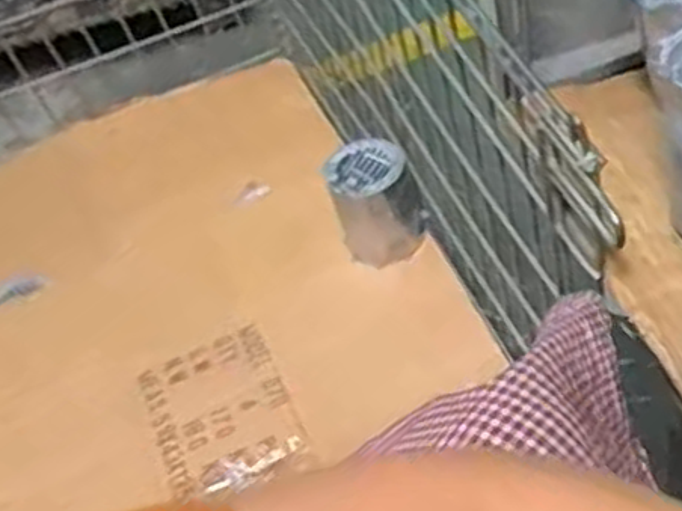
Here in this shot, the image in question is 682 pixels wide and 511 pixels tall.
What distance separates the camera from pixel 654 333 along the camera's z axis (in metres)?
0.55

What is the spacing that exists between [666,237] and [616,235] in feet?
0.26

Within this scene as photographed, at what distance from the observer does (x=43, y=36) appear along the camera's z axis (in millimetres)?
1985

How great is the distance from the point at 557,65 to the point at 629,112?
0.231ft

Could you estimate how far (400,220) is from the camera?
1.10 m

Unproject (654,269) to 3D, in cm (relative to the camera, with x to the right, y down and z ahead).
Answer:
(19.1, 0.8, 57.4)

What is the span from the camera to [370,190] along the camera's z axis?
1.05 meters

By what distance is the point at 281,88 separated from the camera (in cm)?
152.7

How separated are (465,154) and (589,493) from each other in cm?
53.1

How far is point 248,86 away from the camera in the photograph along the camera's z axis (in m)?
1.53

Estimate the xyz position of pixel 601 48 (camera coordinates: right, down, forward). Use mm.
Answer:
(198, -159, 726)

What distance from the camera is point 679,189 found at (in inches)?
21.98

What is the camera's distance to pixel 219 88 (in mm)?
1546

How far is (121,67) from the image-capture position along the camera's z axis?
2.13 metres

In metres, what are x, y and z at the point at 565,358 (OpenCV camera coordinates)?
(0.119, 0.055, 0.509)

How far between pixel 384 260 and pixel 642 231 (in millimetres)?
574
